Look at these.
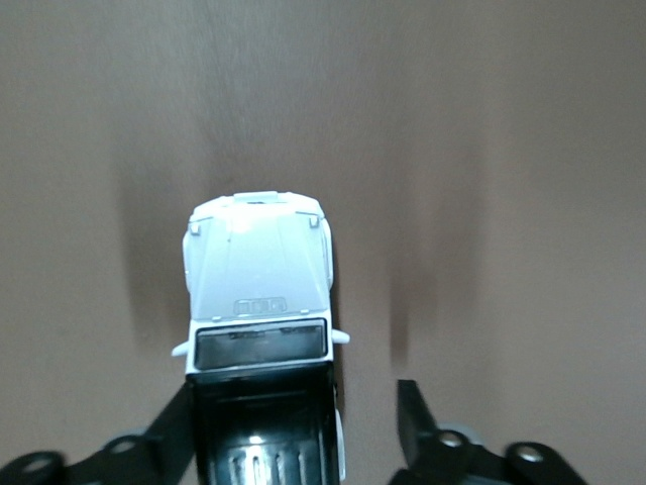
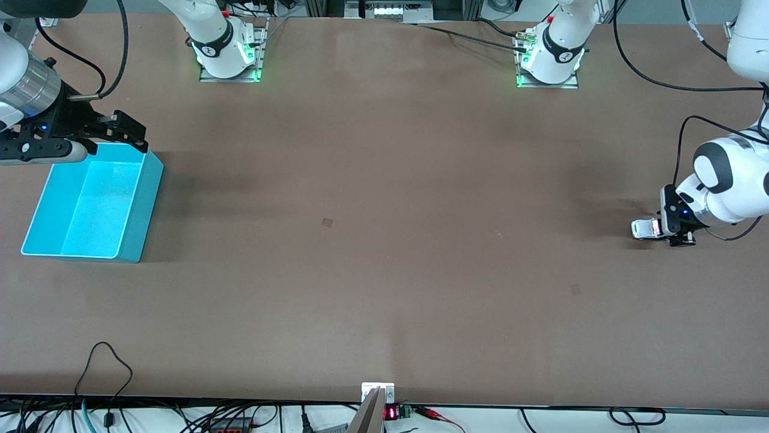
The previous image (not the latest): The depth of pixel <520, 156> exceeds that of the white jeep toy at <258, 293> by 3 centimetres.
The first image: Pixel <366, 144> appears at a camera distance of 16 centimetres.
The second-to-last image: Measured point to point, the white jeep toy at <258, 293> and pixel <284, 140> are 6 centimetres apart.
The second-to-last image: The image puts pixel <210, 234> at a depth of 14 centimetres.
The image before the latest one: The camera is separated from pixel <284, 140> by 15 centimetres.
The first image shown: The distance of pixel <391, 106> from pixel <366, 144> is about 2 centimetres.
